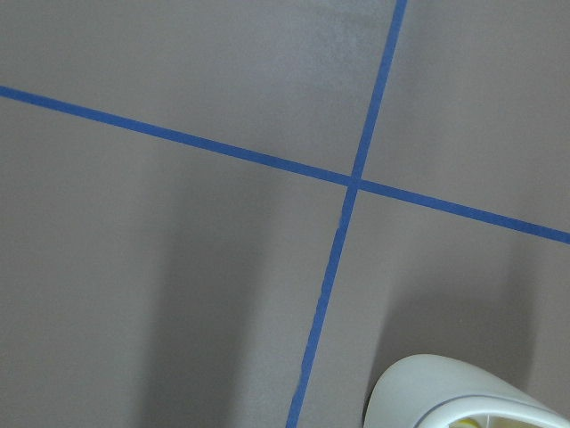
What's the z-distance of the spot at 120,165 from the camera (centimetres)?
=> Around 39.8 centimetres
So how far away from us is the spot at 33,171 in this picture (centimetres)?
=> Around 39.8 centimetres
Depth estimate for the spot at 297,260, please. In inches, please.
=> Around 15.3 inches
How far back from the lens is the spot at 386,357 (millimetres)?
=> Around 383 millimetres
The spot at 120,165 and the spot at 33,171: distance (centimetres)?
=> Around 8.5 centimetres
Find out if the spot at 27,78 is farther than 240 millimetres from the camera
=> Yes
